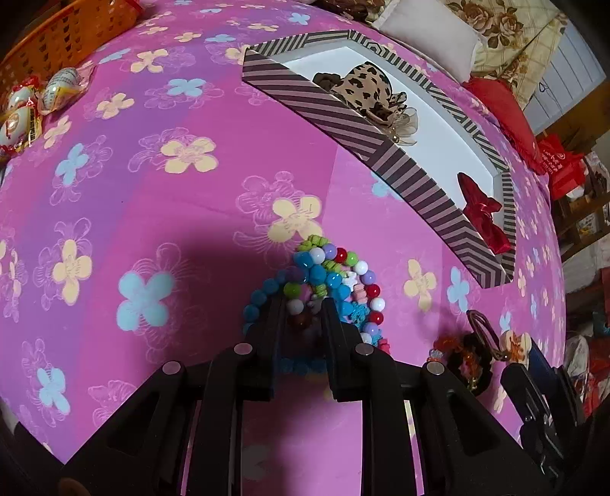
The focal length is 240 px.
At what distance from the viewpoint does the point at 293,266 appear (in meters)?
0.126

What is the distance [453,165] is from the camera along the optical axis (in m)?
0.235

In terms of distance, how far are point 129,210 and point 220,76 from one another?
6.16 inches

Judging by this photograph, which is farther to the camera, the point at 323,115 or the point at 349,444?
the point at 323,115

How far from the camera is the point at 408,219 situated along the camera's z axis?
0.592ft

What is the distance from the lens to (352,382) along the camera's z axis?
65mm

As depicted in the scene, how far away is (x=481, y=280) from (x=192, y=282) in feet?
0.815

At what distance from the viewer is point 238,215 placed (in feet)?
0.458

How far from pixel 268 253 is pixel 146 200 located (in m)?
0.087

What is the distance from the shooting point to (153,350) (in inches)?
4.00

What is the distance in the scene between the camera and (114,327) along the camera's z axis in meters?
0.097

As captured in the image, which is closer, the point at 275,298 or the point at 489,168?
the point at 275,298

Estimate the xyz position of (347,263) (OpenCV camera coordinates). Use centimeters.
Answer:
(2.8, 0.8, 14.1)

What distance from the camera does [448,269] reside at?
0.591 feet

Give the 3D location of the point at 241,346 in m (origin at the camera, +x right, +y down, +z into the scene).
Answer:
(-0.021, 0.034, 0.076)

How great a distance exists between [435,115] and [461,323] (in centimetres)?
28.7

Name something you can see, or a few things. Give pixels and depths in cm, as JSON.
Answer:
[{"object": "leopard-print bow", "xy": [366, 85], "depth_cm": 14.8}, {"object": "pink flowered bedspread", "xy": [160, 198], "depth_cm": 12.7}, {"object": "striped tray", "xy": [415, 180], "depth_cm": 16.0}, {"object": "red bow", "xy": [482, 218], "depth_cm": 18.7}]
